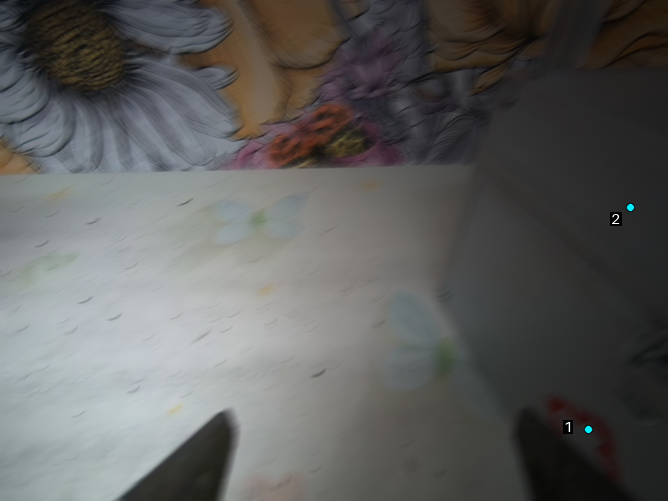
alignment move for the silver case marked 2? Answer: 0.087 m right / 0.060 m up
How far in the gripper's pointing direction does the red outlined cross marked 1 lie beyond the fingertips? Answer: Around 0.021 m
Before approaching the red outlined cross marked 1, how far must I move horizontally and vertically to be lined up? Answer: 0.097 m right / 0.033 m down
